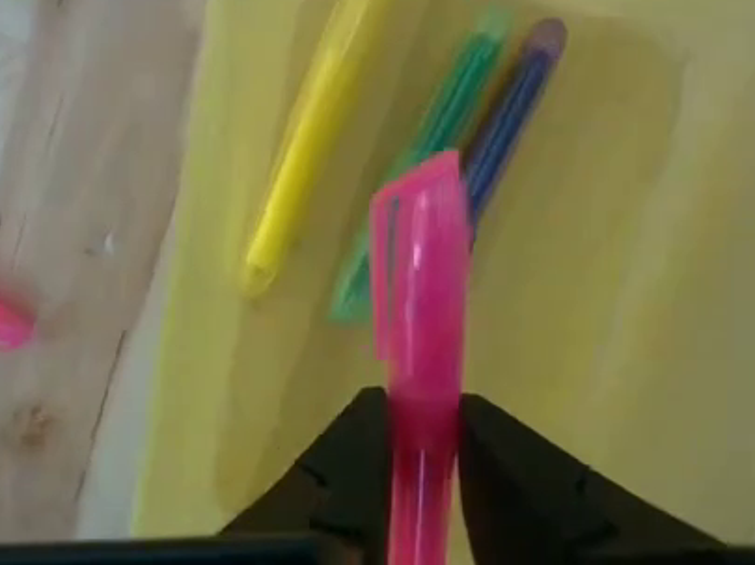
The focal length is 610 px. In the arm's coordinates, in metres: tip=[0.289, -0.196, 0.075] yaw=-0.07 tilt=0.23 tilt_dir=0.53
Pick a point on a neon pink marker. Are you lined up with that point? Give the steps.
Neon pink marker: at (422, 327)
Spot straight below the gripper: (430, 419)
Gap right in the picture ≈ -0.003 m
Gap up in the picture ≈ 0.019 m
Picture right, in the arm's axes = (cos(yaw), sin(yaw)) = (cos(-0.07), sin(-0.07)) = (0.998, -0.070)
Picture up, in the arm's axes = (-sin(yaw), cos(yaw)) = (0.070, 0.998)
Move = gap right * picture right + gap up * picture up = -0.003 * (0.998, -0.070) + 0.019 * (0.070, 0.998) = (-0.002, 0.019) m
Goal = tip + move = (0.289, -0.196) + (-0.002, 0.019) = (0.287, -0.177) m
Length of the move = sqrt((-0.002)^2 + 0.019^2) = 0.019 m
Lined up (within 0.02 m)? 0.019 < 0.02, so yes
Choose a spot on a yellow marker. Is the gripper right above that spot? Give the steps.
Yellow marker: at (314, 131)
Spot straight below the gripper: (430, 419)
Gap right in the picture ≈ -0.014 m
Gap up in the picture ≈ 0.054 m
Picture right, in the arm's axes = (cos(yaw), sin(yaw)) = (cos(-0.07), sin(-0.07)) = (0.998, -0.070)
Picture up, in the arm's axes = (-sin(yaw), cos(yaw)) = (0.070, 0.998)
Move = gap right * picture right + gap up * picture up = -0.014 * (0.998, -0.070) + 0.054 * (0.070, 0.998) = (-0.010, 0.055) m
Goal = tip + move = (0.289, -0.196) + (-0.010, 0.055) = (0.279, -0.141) m
Length of the move = sqrt((-0.010)^2 + 0.055^2) = 0.056 m
Lined up (within 0.02 m)? 0.056 >= 0.02, so no
